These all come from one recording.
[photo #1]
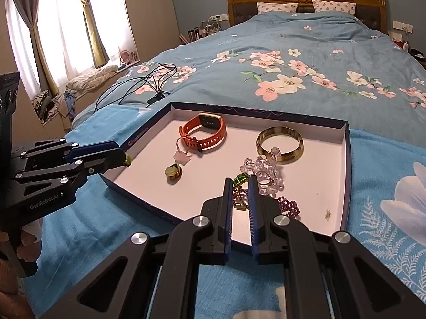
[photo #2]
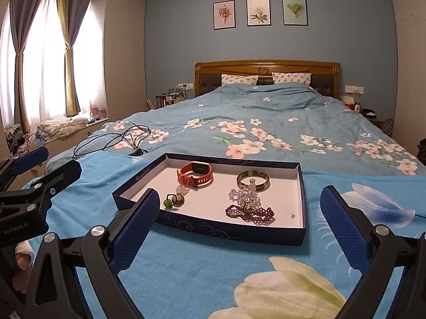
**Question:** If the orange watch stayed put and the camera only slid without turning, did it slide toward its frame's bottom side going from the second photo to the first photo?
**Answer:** yes

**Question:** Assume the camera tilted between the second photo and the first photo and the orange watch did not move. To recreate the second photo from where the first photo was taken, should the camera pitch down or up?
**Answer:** up

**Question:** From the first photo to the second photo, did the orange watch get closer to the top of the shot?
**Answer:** no

